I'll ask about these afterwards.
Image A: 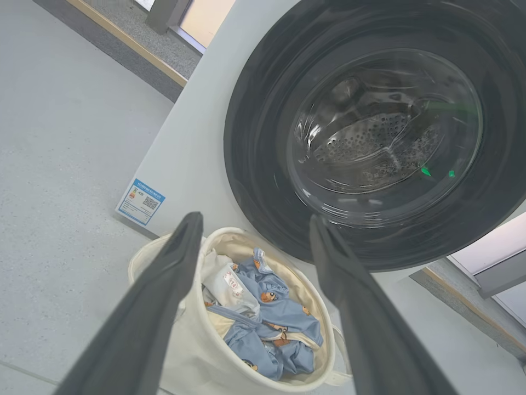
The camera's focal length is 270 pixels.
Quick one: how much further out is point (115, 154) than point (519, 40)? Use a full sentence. Along the depth axis, point (115, 154) lies beyond point (519, 40) by 16.6 inches.
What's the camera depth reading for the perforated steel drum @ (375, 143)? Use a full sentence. The perforated steel drum @ (375, 143) lies at roughly 18.5 inches from the camera.
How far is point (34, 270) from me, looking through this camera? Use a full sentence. By my estimate, point (34, 270) is 18.0 inches from the camera.
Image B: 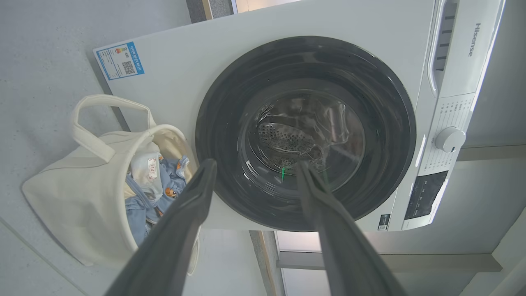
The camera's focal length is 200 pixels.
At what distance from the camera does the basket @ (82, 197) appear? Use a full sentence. The range from the camera to the basket @ (82, 197) is 12.2 inches.
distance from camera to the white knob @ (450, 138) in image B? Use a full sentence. The distance from the camera to the white knob @ (450, 138) in image B is 16.7 inches.
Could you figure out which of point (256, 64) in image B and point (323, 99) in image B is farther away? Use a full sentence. Comparing how far point (256, 64) in image B and point (323, 99) in image B are from the camera, the farther is point (323, 99) in image B.
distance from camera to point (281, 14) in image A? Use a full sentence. In camera coordinates, point (281, 14) in image A has a depth of 13.5 inches.
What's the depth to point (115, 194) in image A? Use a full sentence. The scene depth at point (115, 194) in image A is 25.7 inches.
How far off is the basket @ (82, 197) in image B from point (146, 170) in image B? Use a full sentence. The 3D distance between point (146, 170) in image B and the basket @ (82, 197) in image B comes to 5.2 inches.
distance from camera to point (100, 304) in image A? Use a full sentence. Along the camera's viewing axis, point (100, 304) in image A is 19.3 inches out.
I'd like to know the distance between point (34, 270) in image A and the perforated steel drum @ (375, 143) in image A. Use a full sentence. From point (34, 270) in image A to the perforated steel drum @ (375, 143) in image A it is 24.9 inches.
